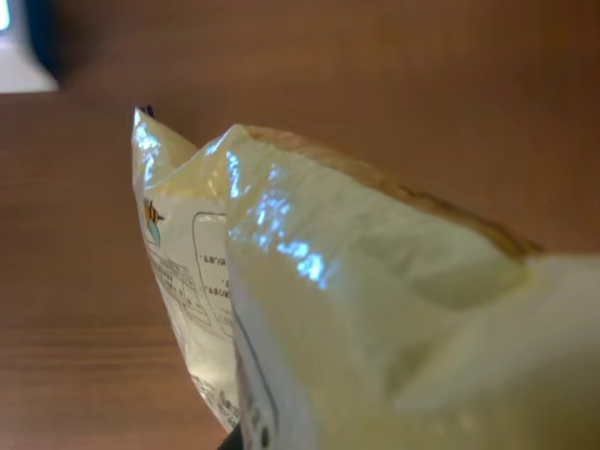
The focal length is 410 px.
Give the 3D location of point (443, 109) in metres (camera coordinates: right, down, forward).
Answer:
(0.149, -0.120, 0.416)

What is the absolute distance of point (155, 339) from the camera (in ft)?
1.294

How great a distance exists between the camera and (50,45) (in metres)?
0.431

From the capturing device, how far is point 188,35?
0.441 metres

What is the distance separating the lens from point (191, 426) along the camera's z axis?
381 mm

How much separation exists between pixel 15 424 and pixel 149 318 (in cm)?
15.8

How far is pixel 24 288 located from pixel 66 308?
49 millimetres

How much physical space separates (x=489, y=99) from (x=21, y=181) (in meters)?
0.493

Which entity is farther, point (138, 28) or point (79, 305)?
point (138, 28)

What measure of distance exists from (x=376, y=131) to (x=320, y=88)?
7.5 centimetres

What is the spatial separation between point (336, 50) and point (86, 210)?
309mm

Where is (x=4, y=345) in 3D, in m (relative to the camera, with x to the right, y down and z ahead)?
(-0.288, 0.118, 0.400)

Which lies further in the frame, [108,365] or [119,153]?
[119,153]

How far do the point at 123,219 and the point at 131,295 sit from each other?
0.253ft

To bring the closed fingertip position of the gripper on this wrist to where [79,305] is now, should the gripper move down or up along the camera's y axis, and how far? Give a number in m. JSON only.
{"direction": "down", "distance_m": 0.045}

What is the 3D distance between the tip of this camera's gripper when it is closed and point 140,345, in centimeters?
34.7

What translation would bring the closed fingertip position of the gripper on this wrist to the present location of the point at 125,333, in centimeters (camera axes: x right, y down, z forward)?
(-17.1, 7.0, 30.2)

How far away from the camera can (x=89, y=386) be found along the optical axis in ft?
1.282

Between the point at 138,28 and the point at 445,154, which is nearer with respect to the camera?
the point at 445,154

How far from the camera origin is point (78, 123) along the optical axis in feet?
1.415

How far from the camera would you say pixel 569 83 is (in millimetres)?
414

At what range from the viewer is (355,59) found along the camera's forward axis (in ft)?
1.404

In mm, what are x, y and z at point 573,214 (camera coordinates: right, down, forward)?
(273, -11, 394)

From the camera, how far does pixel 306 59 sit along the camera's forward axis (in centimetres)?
43.0

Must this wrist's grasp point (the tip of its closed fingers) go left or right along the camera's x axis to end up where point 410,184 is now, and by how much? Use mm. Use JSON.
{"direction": "right", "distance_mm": 109}
